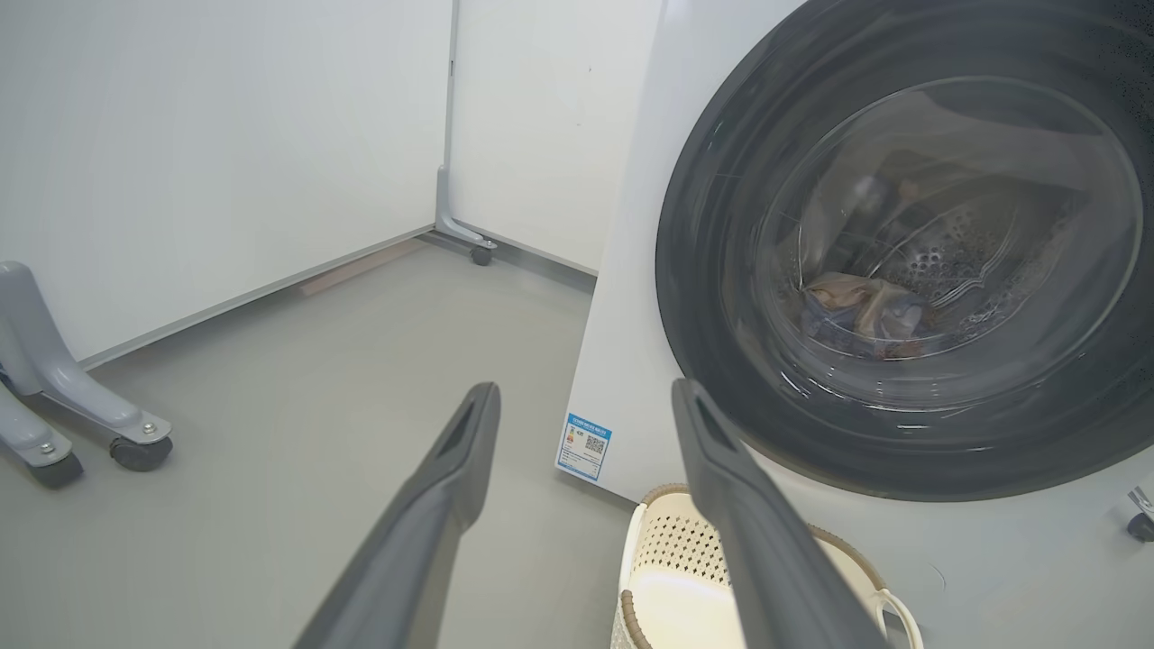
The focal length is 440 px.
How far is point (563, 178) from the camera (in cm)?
95.0
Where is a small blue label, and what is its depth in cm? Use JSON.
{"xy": [587, 435], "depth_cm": 56.5}
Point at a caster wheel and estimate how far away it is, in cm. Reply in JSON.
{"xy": [138, 456], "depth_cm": 50.6}
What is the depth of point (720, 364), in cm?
43.7
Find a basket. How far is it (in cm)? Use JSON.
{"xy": [674, 614], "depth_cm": 49.9}
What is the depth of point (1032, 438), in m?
0.359
